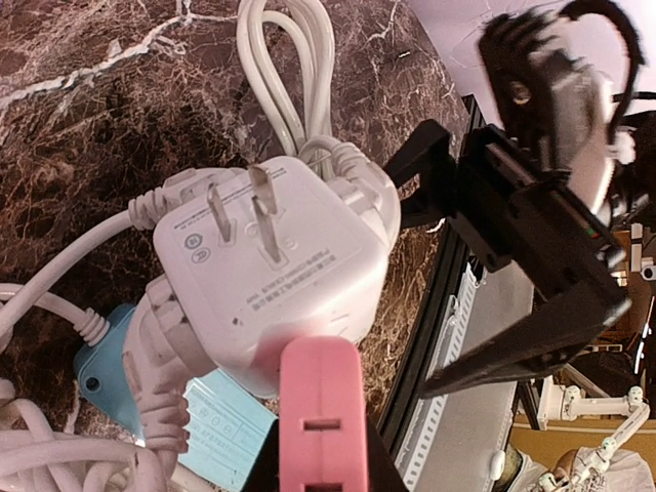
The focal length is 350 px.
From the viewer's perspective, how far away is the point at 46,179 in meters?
0.13

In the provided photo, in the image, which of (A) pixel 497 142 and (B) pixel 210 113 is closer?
(A) pixel 497 142

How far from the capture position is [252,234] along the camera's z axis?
0.10m

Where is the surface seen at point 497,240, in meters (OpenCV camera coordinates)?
(0.096, -0.004, 0.173)

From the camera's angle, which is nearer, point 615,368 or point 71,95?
point 71,95

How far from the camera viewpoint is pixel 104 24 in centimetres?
14.4

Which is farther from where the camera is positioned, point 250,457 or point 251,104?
point 251,104

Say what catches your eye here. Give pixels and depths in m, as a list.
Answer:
- pink block (318, 410): 0.062 m
- cube (277, 267): 0.090 m

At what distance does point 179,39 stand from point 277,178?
14.8cm

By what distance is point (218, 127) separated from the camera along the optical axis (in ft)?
0.65

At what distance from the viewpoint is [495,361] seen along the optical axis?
0.366 feet

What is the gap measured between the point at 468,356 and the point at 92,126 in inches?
7.80

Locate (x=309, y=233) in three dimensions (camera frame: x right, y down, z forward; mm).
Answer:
(-3, -4, 97)

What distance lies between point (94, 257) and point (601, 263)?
0.713 feet

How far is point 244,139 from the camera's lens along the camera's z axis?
0.21 m

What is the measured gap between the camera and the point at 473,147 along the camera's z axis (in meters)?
0.17

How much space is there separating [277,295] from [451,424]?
0.42 m

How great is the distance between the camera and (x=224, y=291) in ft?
0.28
